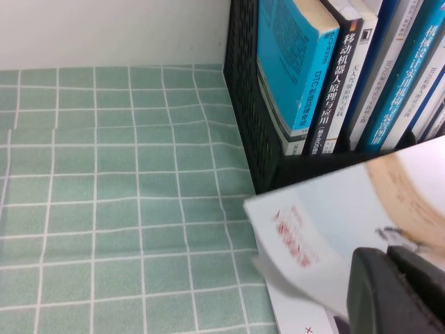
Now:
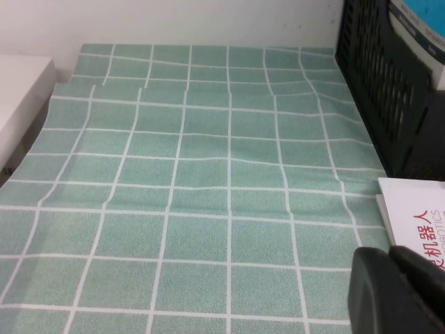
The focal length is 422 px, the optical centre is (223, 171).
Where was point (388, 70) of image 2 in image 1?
[257, 119]
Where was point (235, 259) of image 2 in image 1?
[148, 291]
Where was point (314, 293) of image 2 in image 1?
[203, 311]
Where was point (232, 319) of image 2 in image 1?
out of view
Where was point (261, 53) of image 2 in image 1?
[160, 73]
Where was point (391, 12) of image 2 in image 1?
[258, 76]
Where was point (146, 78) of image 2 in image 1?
[55, 109]
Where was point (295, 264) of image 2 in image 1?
[190, 289]
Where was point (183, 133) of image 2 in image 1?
[98, 172]
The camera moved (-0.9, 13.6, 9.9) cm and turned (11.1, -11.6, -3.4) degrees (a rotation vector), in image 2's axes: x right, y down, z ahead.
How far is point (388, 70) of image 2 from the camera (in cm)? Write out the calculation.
Match in image 1: (257, 119)
Lens distortion: small
Without the rotation = (257, 119) rotated by (-11.1, 11.6, 3.4) degrees = (346, 206)
Shift in y = 206 − 70 = 136 px
Pixels from centre = 206 − 171 = 35 px
Depth = (focal length × move down − pixels from centre × move ahead) ÷ shift = (422 × 13.6 − 35 × 9.9) ÷ 136 = (5739.2 − 346.5) ÷ 136 = 5392.7 ÷ 136 = 39.7 cm
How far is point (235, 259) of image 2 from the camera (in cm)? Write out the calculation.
Match in image 1: (148, 291)
Lens distortion: small
Without the rotation = (148, 291) rotated by (-11.1, 11.6, 3.4) degrees = (222, 380)
Shift in y = 380 − 259 = 121 px
Pixels from centre = 380 − 171 = 209 px
Depth = (focal length × move down − pixels from centre × move ahead) ÷ shift = (422 × 13.6 − 209 × 9.9) ÷ 121 = (5739.2 − 2069.1) ÷ 121 = 3670.1 ÷ 121 = 30.3 cm
